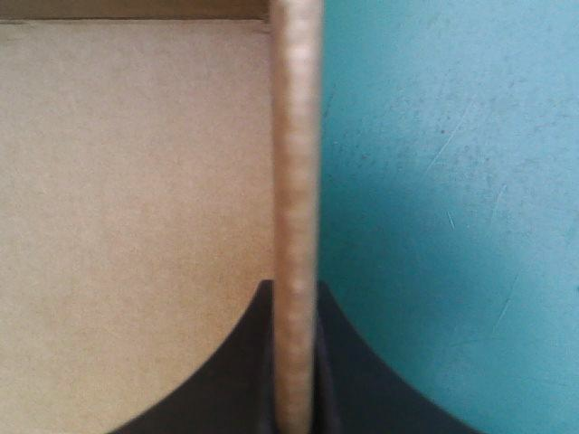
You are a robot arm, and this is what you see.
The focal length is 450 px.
1. Is the point at (246,406) less than 3 centimetres out from the lens? True or false?
False
2. dist the point at (135,212) to the point at (233,146) in cm?
4.4 centimetres
3. Tell me the distance between the camera and the point at (135,212). Give it in cm.
16.4 centimetres
